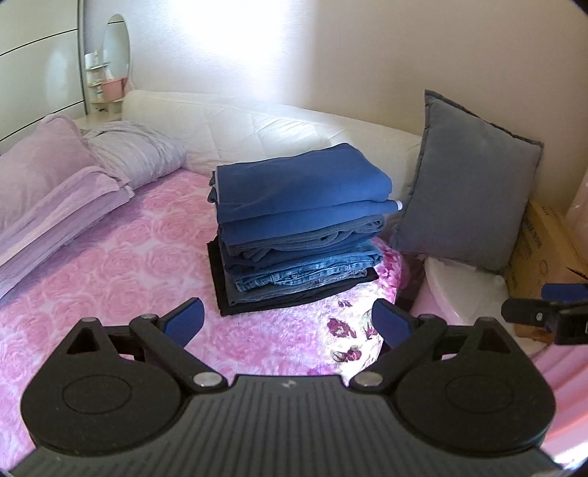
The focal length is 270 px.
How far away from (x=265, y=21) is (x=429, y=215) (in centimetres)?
86.4

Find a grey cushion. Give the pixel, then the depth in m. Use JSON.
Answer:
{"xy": [474, 187], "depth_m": 0.581}

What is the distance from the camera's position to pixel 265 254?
48.3cm

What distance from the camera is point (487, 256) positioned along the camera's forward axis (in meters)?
0.63

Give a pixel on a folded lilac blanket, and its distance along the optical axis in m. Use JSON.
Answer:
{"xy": [63, 206], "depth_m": 0.572}

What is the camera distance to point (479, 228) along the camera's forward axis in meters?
0.61

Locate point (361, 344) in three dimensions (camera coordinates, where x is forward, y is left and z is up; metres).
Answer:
(0.499, -0.135, -0.207)

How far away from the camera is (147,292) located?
601mm

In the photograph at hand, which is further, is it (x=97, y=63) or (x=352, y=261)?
(x=97, y=63)

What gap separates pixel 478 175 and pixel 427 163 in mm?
143

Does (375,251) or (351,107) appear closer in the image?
(375,251)

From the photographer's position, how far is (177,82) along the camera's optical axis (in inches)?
42.30

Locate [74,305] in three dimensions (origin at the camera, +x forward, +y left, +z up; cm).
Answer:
(51.6, 55.9, -16.7)

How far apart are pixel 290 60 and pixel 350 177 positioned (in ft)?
2.10

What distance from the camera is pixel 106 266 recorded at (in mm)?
646

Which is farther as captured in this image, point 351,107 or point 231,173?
point 351,107

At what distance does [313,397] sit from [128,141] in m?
1.14

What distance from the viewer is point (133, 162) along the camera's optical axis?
2.773 ft

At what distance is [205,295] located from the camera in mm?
592

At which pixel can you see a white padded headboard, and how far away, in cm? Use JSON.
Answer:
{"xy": [257, 125], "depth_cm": 89.9}

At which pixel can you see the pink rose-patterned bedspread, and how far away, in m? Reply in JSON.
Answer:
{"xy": [121, 268], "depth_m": 0.649}
